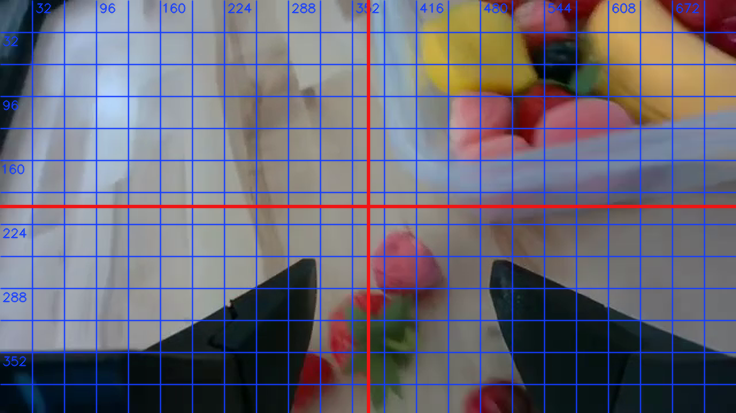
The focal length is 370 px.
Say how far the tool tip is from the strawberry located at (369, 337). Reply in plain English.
Something like 0.039 m.
